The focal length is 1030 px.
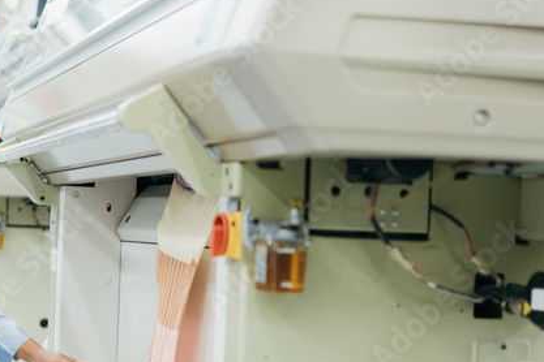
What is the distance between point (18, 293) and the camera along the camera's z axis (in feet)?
14.8

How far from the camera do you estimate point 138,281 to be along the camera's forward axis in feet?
9.57

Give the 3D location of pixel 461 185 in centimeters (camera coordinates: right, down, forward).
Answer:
(35, 1, 199)

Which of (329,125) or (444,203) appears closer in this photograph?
(329,125)

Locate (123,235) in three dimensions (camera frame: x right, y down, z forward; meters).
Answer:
(-0.44, 0.16, 3.06)

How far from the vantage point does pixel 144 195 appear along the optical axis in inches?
120

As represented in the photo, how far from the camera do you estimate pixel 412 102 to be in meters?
1.64

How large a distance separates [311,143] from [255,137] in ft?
0.60

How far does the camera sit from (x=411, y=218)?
1936mm

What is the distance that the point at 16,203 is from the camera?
465cm

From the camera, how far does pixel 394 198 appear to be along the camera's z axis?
1.93 metres

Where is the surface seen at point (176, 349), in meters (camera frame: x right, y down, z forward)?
(-0.23, 0.41, 2.49)

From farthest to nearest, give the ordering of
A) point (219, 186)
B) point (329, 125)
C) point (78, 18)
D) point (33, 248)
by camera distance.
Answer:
1. point (33, 248)
2. point (78, 18)
3. point (219, 186)
4. point (329, 125)

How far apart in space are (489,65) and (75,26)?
166 centimetres

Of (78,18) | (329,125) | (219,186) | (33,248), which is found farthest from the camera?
(33,248)

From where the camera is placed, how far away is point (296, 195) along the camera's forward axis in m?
1.85

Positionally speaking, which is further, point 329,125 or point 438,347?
point 438,347

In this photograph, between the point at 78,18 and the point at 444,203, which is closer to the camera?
the point at 444,203

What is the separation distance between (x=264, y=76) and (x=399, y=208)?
0.48 meters

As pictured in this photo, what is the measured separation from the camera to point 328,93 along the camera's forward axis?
1.58 meters

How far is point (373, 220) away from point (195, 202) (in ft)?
2.30

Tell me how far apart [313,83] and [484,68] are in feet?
0.93

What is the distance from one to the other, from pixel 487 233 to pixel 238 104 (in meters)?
0.60
